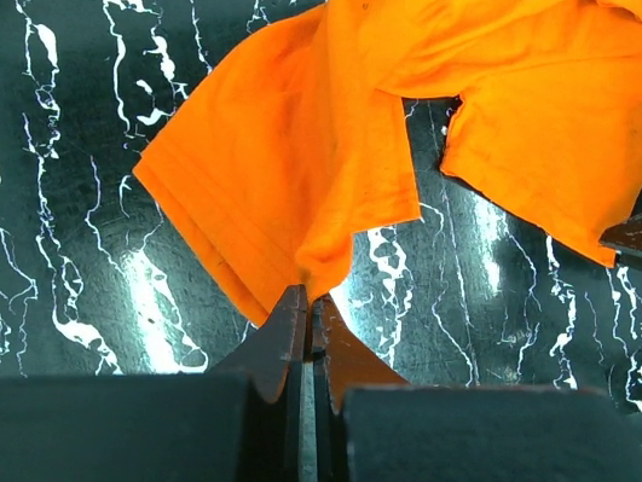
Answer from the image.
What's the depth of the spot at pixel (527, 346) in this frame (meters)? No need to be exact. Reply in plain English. Seen from the camera, the spot at pixel (527, 346) lies at a depth of 0.36 m.
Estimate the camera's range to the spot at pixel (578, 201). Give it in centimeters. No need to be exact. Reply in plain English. The estimated depth of the spot at pixel (578, 201) from the camera is 36 cm.
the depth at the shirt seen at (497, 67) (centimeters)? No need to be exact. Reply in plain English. The shirt seen at (497, 67) has a depth from the camera of 33 cm.
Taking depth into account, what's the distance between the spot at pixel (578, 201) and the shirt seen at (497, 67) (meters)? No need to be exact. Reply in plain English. The spot at pixel (578, 201) and the shirt seen at (497, 67) are 0.12 m apart.
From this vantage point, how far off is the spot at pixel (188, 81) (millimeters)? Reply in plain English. In this image, the depth of the spot at pixel (188, 81) is roughly 312 mm.
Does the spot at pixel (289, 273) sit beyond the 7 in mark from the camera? yes
